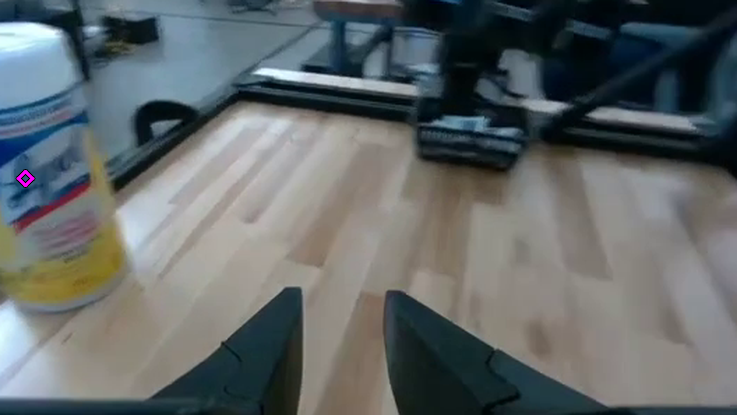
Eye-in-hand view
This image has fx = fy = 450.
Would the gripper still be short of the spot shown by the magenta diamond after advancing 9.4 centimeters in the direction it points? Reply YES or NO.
YES
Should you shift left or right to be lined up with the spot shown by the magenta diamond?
left
